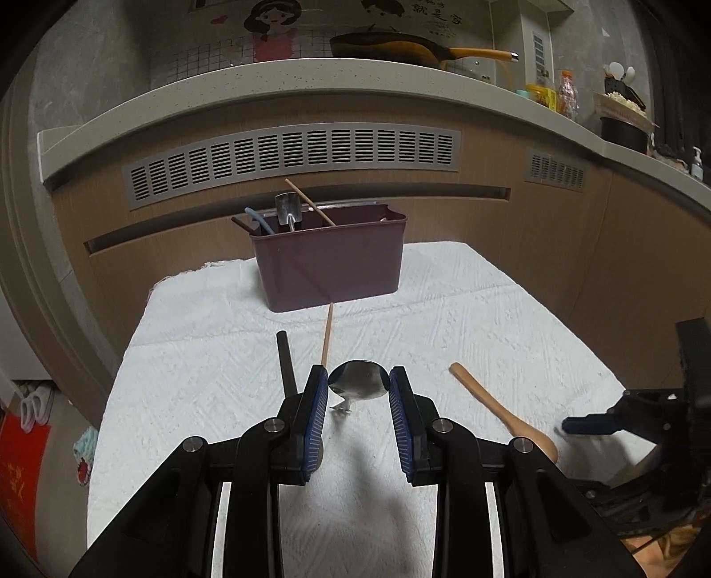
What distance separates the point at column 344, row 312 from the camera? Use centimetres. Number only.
33.8
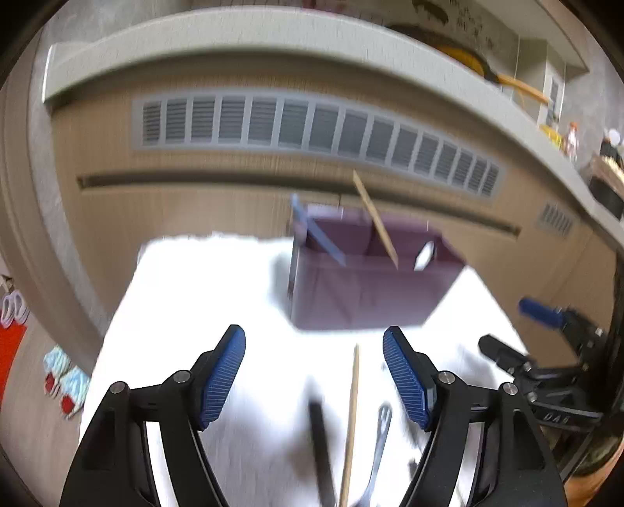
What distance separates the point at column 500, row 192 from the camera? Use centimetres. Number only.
33.0
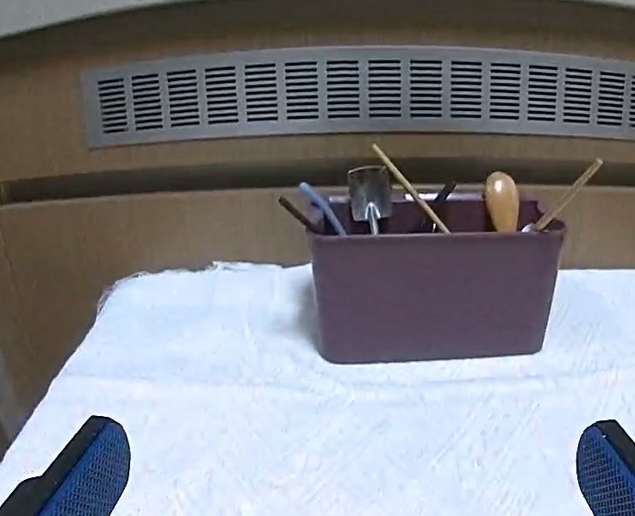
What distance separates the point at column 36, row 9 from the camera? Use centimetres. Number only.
42.1
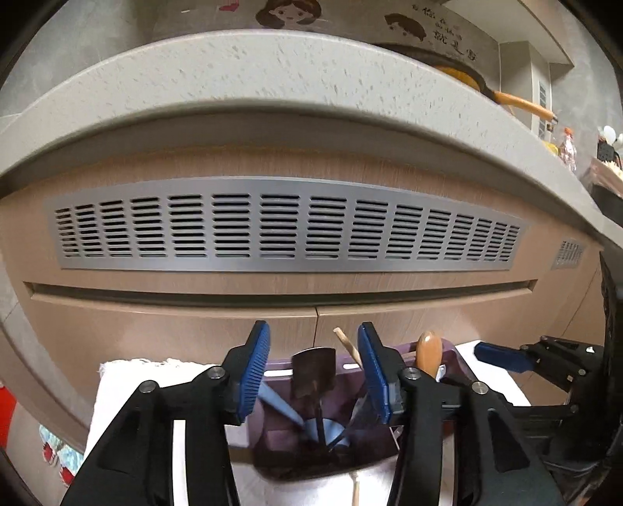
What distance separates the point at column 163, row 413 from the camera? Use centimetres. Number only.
5.7
